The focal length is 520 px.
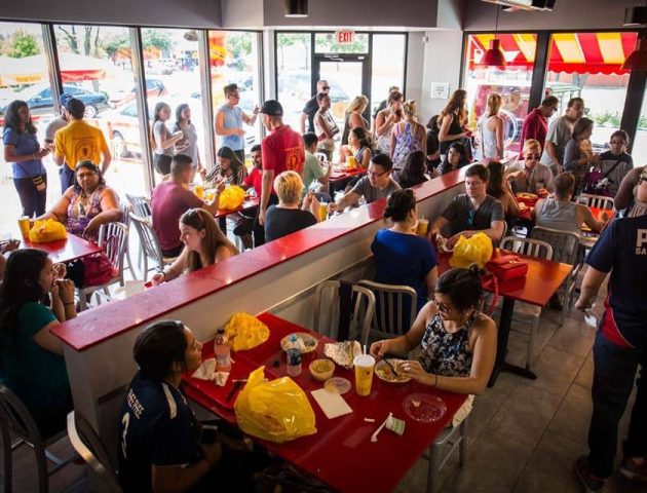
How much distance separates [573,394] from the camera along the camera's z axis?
3.73 m

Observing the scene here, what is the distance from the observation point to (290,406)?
2.13 metres

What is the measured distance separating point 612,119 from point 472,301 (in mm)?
7364

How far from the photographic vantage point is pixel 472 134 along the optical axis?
353 inches

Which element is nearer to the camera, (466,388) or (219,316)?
(466,388)

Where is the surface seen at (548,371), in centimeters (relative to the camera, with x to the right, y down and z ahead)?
(172, 95, 401)

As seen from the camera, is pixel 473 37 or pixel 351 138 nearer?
pixel 351 138

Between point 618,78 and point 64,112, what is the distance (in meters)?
7.87

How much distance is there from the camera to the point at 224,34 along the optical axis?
858cm

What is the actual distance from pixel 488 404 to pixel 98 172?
3.74 metres

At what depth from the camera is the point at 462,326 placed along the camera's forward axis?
2619mm

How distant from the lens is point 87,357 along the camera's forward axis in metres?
2.30

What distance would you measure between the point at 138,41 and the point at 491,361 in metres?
6.84

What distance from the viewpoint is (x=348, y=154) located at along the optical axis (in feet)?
23.5

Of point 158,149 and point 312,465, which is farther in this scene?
point 158,149

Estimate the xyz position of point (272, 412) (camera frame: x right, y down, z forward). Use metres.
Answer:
(-0.20, 0.67, 2.11)

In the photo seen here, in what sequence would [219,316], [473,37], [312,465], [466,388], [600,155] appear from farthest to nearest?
[473,37] > [600,155] > [219,316] > [466,388] > [312,465]

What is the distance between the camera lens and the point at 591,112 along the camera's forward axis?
28.3 ft

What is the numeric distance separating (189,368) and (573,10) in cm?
833

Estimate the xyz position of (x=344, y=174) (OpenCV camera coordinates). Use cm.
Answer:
(26, -90, 654)

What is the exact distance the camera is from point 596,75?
329 inches

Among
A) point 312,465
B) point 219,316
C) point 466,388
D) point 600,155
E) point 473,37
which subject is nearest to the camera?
point 312,465

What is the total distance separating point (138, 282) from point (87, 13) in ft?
15.2
